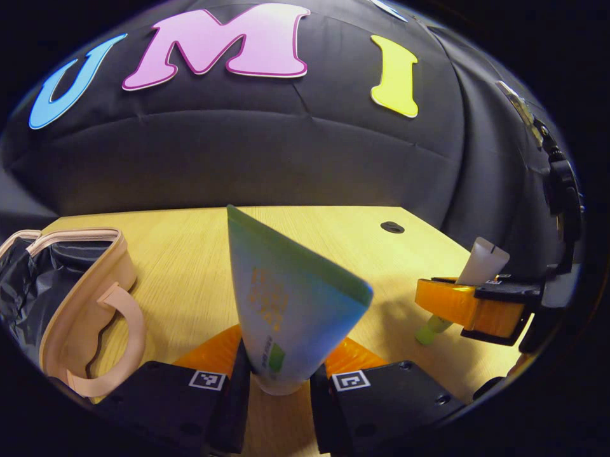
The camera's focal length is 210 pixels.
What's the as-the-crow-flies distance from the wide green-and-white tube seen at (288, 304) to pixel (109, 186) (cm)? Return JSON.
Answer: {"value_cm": 52.0}
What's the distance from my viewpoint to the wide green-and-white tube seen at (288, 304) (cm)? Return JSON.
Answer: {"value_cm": 5.7}
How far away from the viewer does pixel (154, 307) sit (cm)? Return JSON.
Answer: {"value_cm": 15.7}
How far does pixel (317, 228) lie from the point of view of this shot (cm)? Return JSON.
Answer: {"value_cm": 37.5}
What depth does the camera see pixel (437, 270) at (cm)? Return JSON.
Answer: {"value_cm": 28.0}
